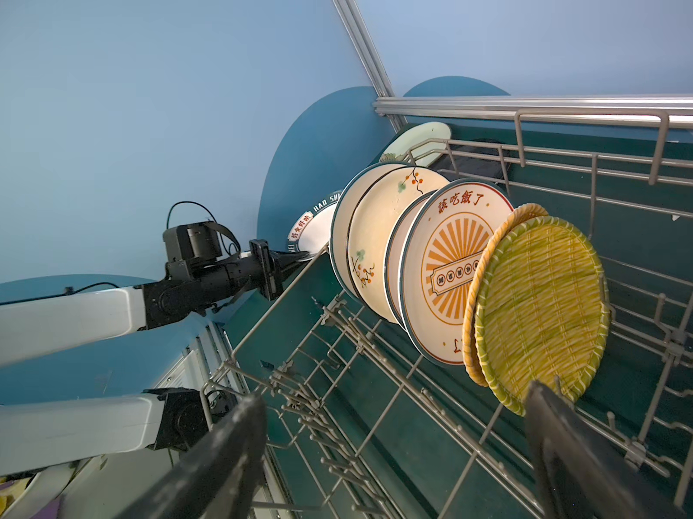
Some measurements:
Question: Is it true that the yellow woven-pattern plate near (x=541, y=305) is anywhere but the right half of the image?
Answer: No

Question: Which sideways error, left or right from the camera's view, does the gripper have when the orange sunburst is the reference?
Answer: Left

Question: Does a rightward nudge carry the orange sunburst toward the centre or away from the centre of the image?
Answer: Away from the centre

